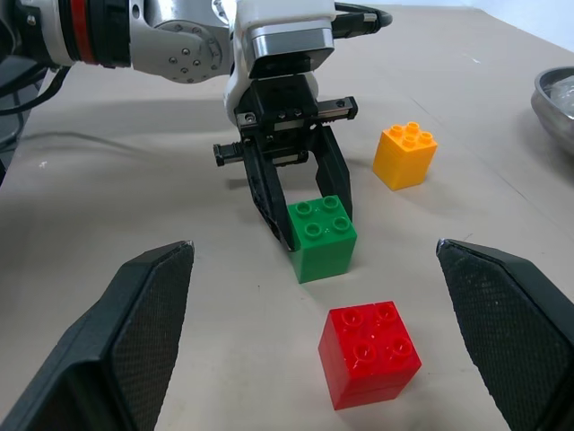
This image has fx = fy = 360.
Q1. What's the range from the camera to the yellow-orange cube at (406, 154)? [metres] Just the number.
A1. 0.248

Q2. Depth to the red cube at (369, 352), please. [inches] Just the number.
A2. 5.3

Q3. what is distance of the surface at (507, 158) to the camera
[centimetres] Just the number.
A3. 31.2

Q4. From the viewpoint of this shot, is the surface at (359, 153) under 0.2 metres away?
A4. Nope

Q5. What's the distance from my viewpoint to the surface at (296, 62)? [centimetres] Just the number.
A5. 17.7

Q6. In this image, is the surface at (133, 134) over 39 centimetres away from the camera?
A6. Nope

